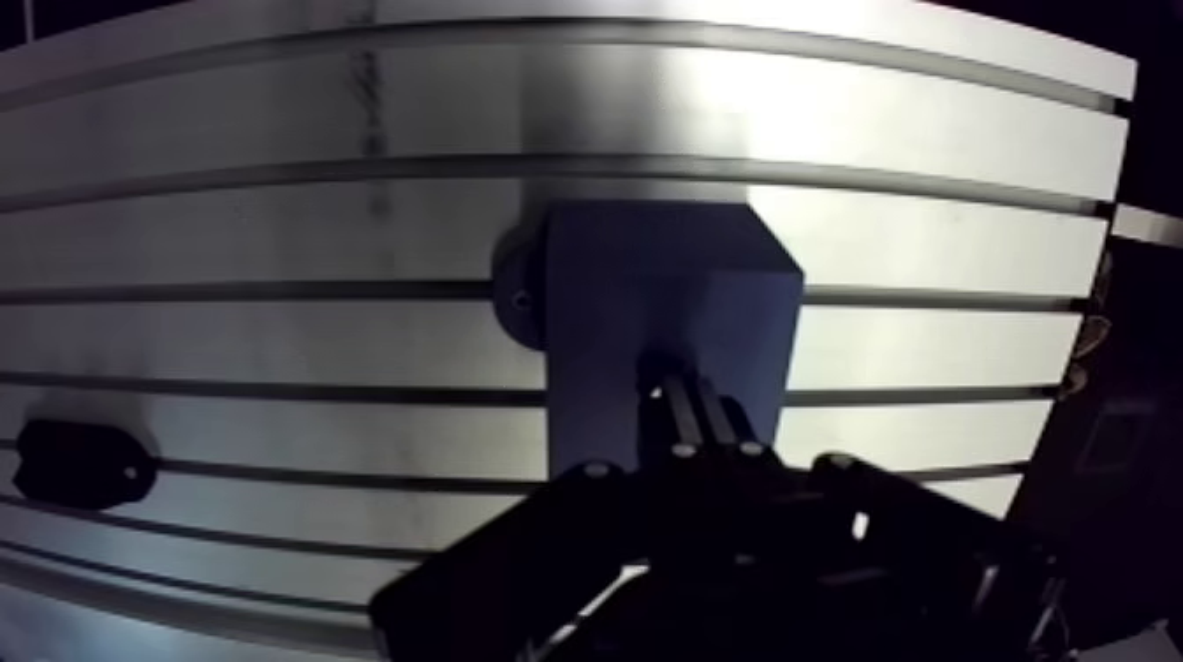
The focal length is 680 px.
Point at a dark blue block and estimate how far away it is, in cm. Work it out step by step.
Position in the image: (675, 279)
Opposite edges: (546, 339), (793, 332)
Apparent span = sqrt((793 - 546)^2 + (339 - 332)^2) = 247 px
True span: about 7.3 cm
Depth = focal length * true span / apparent span = 680 * 7.3 / 247 = 20.1 cm
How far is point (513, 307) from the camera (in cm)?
25.6
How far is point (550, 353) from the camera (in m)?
0.20
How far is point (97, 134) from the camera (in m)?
0.23
